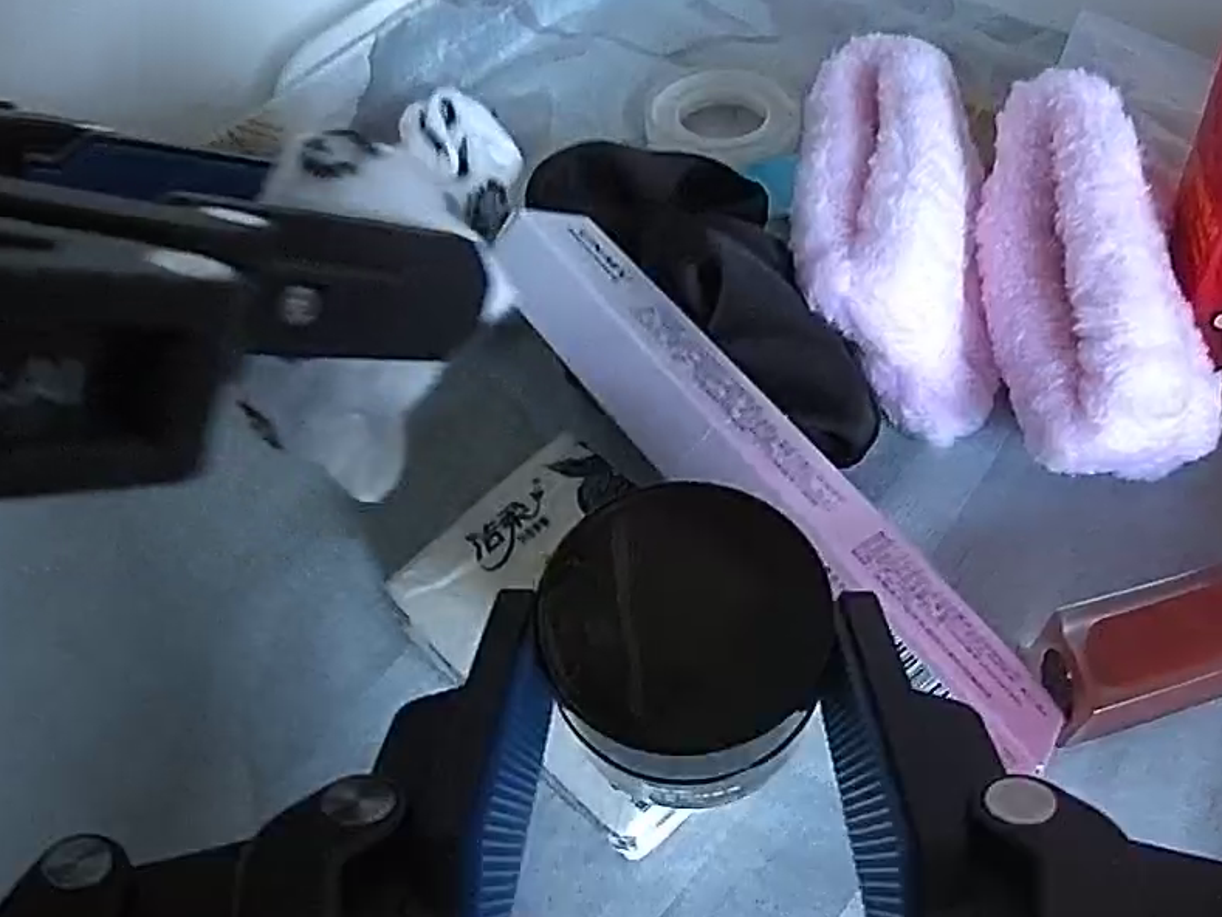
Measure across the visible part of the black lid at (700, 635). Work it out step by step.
Real size ≈ 3.5 cm
Opposite edges: (558, 707), (826, 573)
Apparent size = √((826 - 558)² + (707 - 573)²) = 300 px
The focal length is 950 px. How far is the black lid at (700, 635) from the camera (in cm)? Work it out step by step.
Distance from the camera = focal length · real size / apparent size = 950 · 3.5 / 300 = 11.1 cm
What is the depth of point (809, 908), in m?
0.14
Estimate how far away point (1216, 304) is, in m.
0.17
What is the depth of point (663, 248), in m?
0.18
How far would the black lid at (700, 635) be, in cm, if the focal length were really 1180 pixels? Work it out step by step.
Distance from the camera = focal length · real size / apparent size = 1180 · 3.5 / 300 = 13.8 cm
